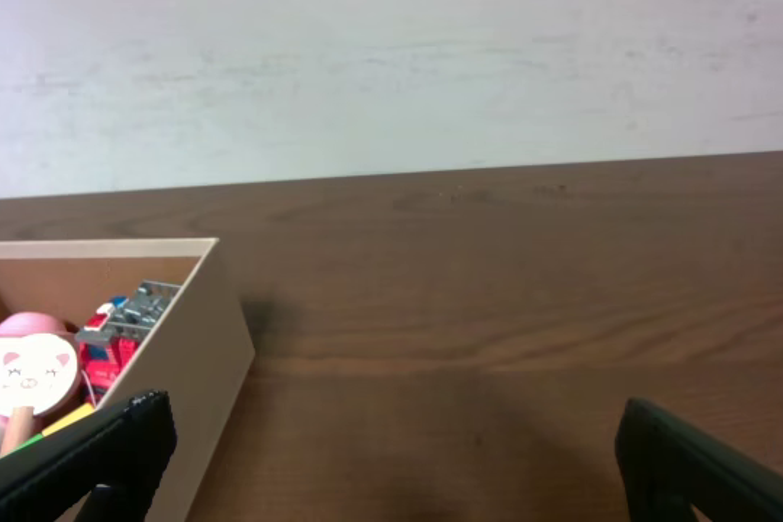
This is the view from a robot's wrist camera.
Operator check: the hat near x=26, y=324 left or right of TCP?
Should be left.

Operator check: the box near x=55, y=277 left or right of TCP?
Should be left.

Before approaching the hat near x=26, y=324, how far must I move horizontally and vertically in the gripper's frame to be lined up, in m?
Move 0.233 metres left and 0.091 metres down.

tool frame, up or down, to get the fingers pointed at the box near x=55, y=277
It's down.

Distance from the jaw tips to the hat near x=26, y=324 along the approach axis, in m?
0.180 metres along the approach axis.

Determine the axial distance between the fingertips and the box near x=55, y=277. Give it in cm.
Close to 20.5 centimetres.

